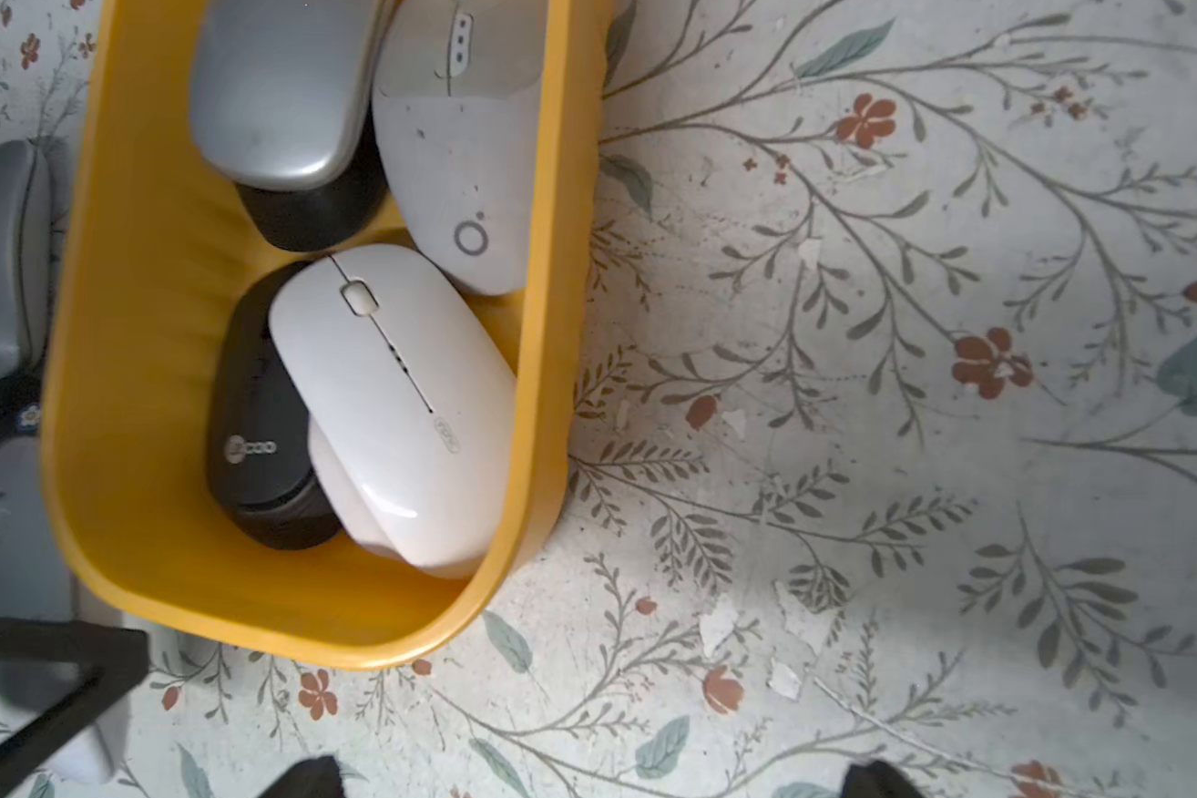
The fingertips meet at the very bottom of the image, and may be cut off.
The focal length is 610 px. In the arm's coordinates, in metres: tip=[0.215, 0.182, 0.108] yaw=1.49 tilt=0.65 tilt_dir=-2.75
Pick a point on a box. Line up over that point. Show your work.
Box: pixel (127, 286)
Where the gripper would land: (709, 653)
Gap right in the image ≈ -0.186 m
Gap up in the image ≈ 0.111 m
Image right, in the arm's axes = (cos(yaw), sin(yaw)) = (cos(1.49), sin(1.49)) = (0.081, 0.997)
Image up, in the arm's axes = (-sin(yaw), cos(yaw)) = (-0.997, 0.081)
Move = gap right * image right + gap up * image up = -0.186 * (0.081, 0.997) + 0.111 * (-0.997, 0.081) = (-0.126, -0.176) m
New position = tip + move = (0.215, 0.182) + (-0.126, -0.176) = (0.089, 0.006) m
Distance to move = sqrt((-0.126)^2 + (-0.176)^2) = 0.216 m
Lined up to begin with (within 0.02 m)? 0.216 >= 0.02, so no
